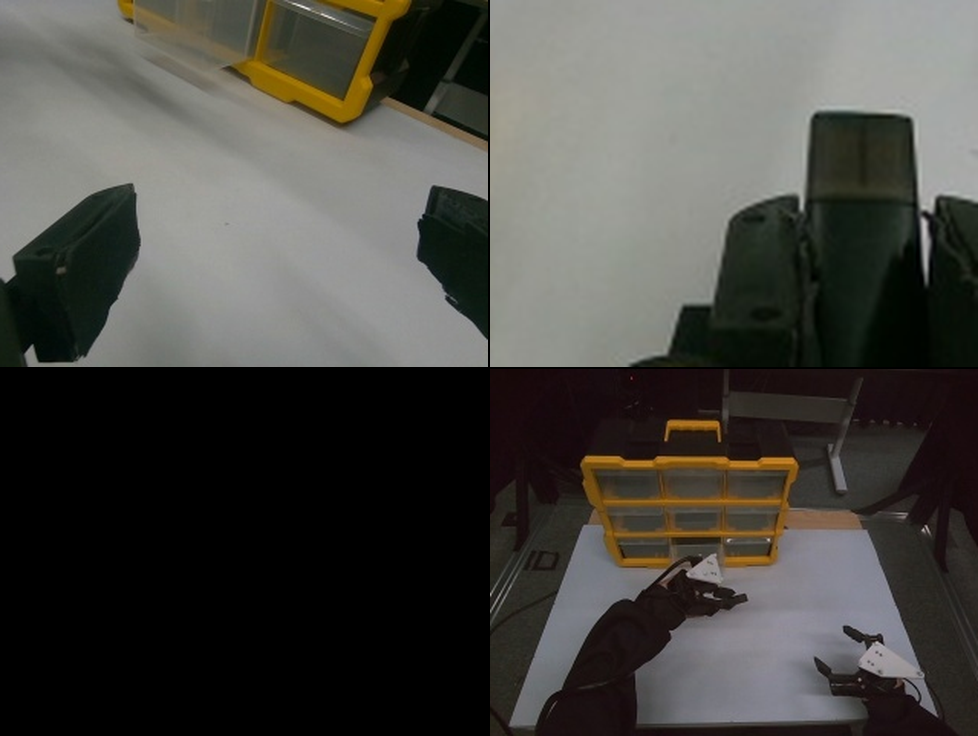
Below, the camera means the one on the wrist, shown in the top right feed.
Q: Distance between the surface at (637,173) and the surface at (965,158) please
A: Approximately 116 mm.
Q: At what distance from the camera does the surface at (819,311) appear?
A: Approximately 88 mm.
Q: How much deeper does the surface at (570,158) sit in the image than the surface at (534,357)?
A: Approximately 43 mm.
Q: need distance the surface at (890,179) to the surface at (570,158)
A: Approximately 207 mm.
